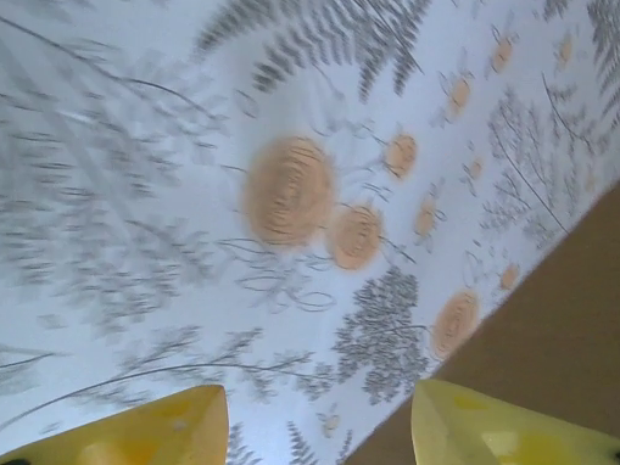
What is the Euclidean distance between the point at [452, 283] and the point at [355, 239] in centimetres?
8.4 centimeters
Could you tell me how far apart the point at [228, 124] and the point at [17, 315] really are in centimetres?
7.9 centimeters
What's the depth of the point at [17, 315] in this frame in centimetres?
12.4 centimeters
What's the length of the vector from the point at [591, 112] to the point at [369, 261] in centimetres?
20.3 centimeters
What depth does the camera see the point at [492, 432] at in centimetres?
7.0 centimeters
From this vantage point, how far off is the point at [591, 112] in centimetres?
30.1 centimeters
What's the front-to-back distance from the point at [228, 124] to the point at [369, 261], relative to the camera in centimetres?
5.9 centimeters
